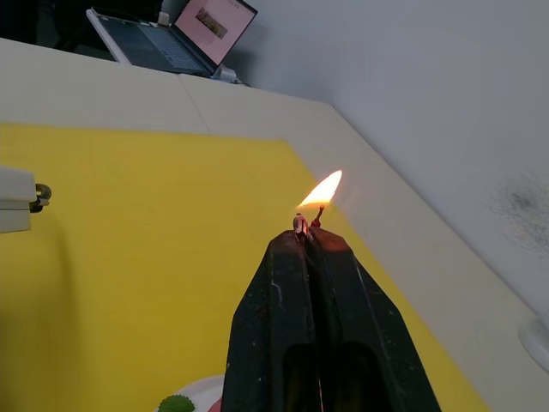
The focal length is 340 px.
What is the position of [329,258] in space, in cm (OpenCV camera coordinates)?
(1.3, 1.3, 7.5)

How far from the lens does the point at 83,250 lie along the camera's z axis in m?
0.24

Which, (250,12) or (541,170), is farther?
(250,12)

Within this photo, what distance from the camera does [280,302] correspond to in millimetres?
64

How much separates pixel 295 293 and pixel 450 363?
0.34 m

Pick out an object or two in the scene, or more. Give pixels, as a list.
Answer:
- burning match (317, 221)

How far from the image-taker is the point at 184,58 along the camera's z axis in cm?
96.8

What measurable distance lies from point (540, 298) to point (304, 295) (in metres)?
0.60

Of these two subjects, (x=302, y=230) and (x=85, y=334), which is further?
(x=85, y=334)

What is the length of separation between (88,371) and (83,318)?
0.03 m

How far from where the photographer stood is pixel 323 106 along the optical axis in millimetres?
791

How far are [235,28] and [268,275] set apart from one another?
109.0cm

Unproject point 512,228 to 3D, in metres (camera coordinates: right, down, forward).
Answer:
(0.382, 0.042, 0.527)

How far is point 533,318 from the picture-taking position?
0.49 meters

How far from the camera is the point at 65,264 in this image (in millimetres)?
229

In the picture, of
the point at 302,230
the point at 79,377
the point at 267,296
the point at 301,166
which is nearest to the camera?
the point at 267,296

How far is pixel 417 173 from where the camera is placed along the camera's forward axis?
0.66m

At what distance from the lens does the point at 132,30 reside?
964 mm
